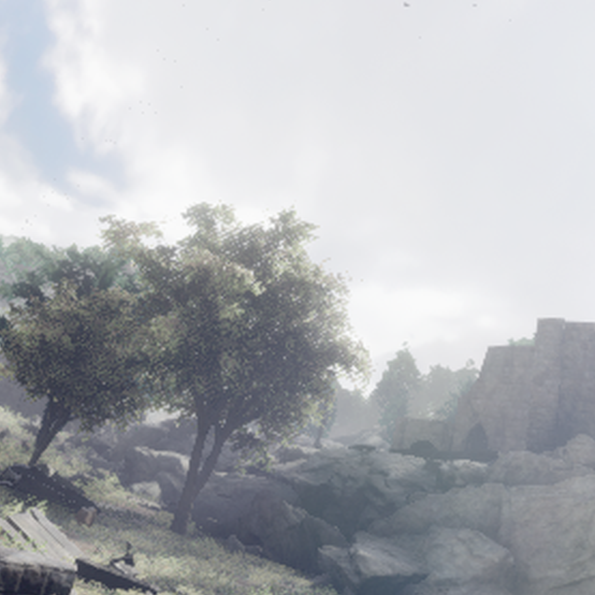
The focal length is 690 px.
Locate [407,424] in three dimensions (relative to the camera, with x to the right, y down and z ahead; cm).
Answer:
(866, 967, 5537)

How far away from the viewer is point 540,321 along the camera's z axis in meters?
33.7

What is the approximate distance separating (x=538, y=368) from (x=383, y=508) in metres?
9.65

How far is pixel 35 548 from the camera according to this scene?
14.3m

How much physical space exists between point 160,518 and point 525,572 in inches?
566

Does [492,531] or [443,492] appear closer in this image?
[492,531]

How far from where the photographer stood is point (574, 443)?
29.3m

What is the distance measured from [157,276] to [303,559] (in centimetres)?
1306

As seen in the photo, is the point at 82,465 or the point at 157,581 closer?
the point at 157,581

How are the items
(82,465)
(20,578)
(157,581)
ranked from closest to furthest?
(20,578)
(157,581)
(82,465)

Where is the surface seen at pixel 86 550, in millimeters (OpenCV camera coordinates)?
(-5308, 6312, 18627)

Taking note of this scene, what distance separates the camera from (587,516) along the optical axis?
25.3 metres

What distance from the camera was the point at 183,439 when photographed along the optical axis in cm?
5256

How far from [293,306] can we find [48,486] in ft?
35.6

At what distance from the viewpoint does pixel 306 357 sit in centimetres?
3055

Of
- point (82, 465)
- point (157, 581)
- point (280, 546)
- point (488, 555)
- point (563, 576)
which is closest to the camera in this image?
point (157, 581)

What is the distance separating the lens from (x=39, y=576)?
10062mm

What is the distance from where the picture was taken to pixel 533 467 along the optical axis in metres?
29.4

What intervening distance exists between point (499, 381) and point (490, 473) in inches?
832

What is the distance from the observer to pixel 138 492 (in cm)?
3962

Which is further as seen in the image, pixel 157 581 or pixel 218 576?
pixel 218 576

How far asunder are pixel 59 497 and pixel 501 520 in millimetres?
16194

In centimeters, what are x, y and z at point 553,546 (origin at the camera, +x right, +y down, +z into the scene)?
(902, 861, 2529)
